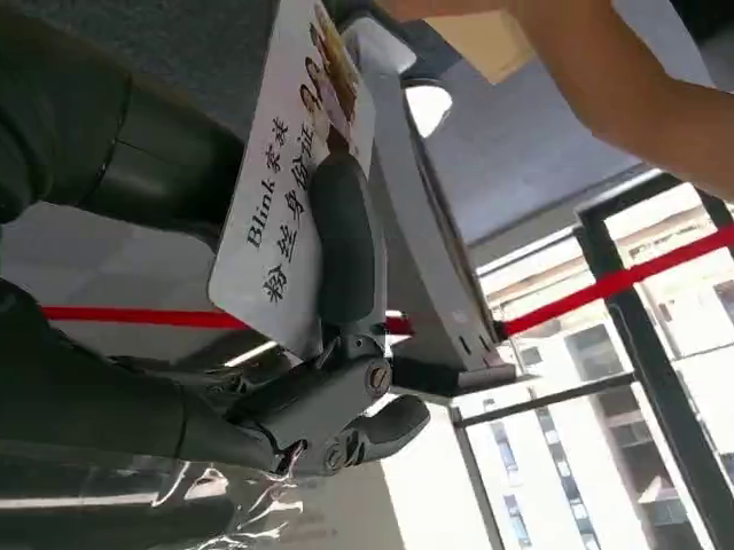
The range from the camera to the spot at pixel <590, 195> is 3.44 m.
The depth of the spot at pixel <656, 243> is 3.38 m.
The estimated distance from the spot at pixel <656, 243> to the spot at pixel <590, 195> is 0.53 m.
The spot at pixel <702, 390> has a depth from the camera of 3.00 m.
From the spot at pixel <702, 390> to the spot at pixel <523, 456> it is 1.26 m.
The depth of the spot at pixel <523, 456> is 3.68 m.
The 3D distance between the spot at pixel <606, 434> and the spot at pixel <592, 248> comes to 1.28 m.
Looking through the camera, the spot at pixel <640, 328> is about 3.17 m away.
